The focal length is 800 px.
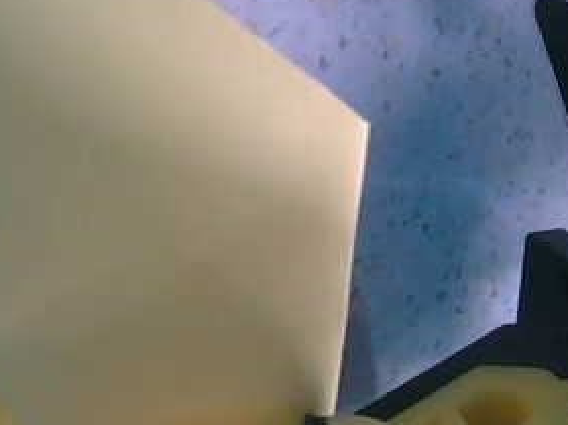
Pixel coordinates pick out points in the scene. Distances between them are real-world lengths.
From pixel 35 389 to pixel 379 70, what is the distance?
91mm

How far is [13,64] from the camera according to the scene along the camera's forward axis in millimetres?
96

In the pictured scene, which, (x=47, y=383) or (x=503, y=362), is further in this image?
(x=503, y=362)

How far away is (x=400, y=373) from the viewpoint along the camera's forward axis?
18.5 cm

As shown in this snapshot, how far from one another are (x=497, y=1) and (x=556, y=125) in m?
0.060

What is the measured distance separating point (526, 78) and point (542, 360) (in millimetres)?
106

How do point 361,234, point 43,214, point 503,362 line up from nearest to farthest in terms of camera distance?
point 43,214
point 503,362
point 361,234

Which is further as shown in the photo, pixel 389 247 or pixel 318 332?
pixel 389 247

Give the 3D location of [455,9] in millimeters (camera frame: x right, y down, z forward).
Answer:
(39, -47, 179)

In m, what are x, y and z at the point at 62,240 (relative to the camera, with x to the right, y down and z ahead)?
(-0.028, 0.004, 0.103)

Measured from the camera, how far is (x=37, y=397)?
10.5 centimetres

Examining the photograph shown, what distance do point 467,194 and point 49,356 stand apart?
0.122 meters

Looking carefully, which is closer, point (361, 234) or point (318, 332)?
point (318, 332)

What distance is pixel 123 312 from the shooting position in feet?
0.354

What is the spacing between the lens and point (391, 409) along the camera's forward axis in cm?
13.7

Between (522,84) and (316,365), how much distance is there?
135 mm

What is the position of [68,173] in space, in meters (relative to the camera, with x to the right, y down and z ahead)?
(-0.028, -0.005, 0.102)

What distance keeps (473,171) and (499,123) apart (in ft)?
0.059

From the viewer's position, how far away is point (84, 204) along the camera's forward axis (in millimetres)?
104

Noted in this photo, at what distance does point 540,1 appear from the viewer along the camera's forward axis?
0.394ft

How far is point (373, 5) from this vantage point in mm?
154

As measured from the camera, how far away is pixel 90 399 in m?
0.108

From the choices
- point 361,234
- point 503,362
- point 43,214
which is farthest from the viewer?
point 361,234
